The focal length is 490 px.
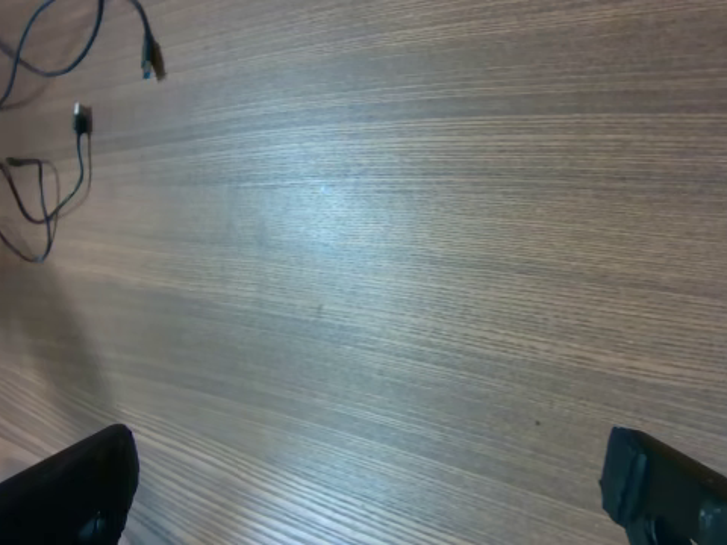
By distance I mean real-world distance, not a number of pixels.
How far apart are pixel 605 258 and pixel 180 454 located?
1.279ft

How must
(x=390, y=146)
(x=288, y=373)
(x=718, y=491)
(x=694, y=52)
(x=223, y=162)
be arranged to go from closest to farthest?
1. (x=718, y=491)
2. (x=694, y=52)
3. (x=390, y=146)
4. (x=288, y=373)
5. (x=223, y=162)

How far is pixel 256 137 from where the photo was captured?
0.415 m

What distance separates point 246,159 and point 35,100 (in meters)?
0.345

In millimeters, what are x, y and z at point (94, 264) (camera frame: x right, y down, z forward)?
(-280, -9, 518)

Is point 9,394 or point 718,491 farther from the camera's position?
point 9,394

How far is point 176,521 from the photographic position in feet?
1.478

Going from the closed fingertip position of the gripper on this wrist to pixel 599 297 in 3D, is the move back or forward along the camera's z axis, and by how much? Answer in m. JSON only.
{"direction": "forward", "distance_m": 0.189}

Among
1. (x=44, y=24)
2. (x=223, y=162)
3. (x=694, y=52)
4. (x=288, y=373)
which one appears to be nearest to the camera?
(x=694, y=52)

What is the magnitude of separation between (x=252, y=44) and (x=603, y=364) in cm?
36.9

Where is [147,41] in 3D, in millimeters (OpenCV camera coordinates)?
(-212, -227, 485)

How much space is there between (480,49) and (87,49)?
443 millimetres

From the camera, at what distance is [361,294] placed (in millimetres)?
362

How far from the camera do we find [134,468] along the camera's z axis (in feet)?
0.315

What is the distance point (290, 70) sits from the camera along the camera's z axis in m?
0.399

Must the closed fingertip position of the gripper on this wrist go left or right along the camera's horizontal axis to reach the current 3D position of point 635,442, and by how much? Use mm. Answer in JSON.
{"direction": "right", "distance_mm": 46}

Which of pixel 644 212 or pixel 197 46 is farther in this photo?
pixel 197 46

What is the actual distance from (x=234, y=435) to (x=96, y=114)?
0.366 meters

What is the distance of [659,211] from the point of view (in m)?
0.269

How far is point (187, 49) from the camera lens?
1.505 feet

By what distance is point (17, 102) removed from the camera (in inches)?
23.65

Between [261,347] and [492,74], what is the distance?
0.269 metres

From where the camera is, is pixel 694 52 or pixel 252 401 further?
pixel 252 401

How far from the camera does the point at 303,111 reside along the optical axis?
1.284ft

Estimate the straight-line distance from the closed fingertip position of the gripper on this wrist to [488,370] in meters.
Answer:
0.235

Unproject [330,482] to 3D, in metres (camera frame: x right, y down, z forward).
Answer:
(-0.024, 0.158, 0.371)

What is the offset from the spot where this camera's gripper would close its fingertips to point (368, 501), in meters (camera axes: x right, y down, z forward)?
(0.001, 0.132, 0.260)
